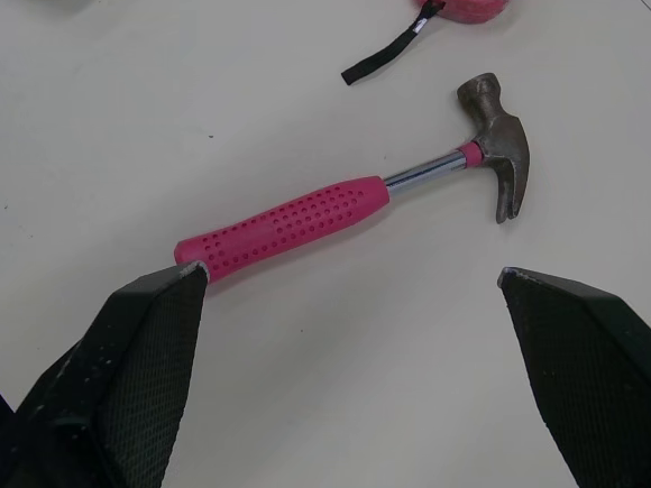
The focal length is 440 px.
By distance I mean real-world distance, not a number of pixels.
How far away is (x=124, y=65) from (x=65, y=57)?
2.8cm

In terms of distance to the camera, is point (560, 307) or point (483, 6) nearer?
point (560, 307)

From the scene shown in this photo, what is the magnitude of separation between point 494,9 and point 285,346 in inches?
8.16

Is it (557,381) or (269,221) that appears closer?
(557,381)

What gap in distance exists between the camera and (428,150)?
0.225 m

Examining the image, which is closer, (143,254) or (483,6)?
(143,254)

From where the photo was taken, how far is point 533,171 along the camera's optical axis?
0.745 ft

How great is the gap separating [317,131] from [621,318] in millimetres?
174

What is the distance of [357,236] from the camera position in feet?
0.695

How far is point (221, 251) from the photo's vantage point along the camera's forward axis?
192 mm

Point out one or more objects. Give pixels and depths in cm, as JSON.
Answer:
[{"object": "hammer", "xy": [335, 217], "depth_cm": 19.9}]

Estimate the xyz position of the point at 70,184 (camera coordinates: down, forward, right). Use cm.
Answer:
(-2.8, 20.4, -12.1)

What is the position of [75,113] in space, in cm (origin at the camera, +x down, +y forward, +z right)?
(-6.3, 20.9, -12.1)

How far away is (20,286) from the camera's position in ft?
0.638

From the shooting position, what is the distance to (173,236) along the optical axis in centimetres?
20.5

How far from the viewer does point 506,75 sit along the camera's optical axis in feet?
0.779

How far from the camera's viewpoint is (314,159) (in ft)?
0.716
